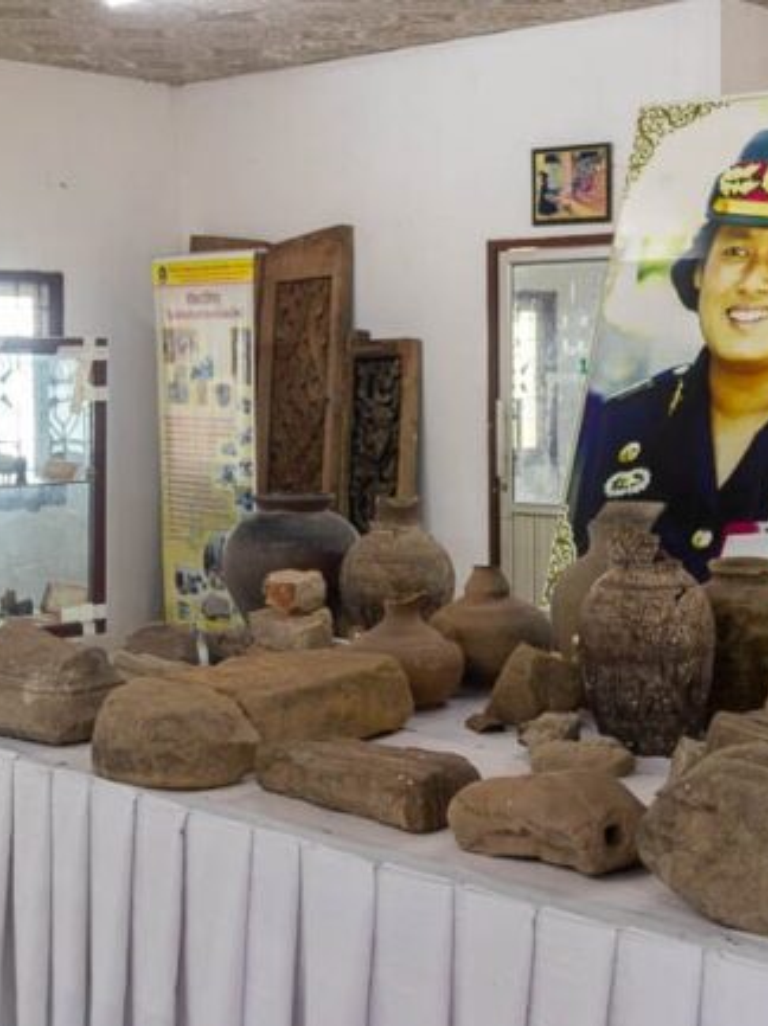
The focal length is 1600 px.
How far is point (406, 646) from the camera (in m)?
3.453
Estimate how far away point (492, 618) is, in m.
3.672
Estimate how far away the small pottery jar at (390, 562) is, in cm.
384.0
